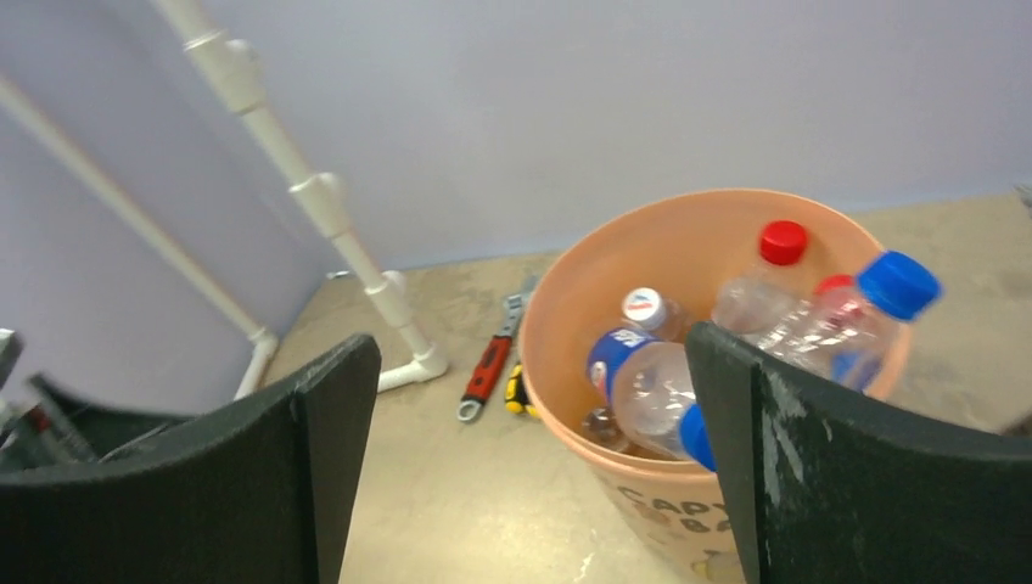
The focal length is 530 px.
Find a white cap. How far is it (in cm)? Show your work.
Location: (643, 303)
Endpoints: (627, 295), (665, 321)
Apparent span = √((665 - 627)² + (321 - 295)²) = 46 px
Physical span ≈ 3.8 cm
Distance from the camera = focal length × physical span / apparent span = 530 × 3.8 / 46 = 43.8 cm
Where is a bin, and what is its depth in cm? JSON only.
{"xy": [676, 246], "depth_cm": 43.5}
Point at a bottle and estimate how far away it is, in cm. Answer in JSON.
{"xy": [639, 374], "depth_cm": 33.0}
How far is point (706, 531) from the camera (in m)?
0.32
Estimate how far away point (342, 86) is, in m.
0.76
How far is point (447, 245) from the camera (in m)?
0.93
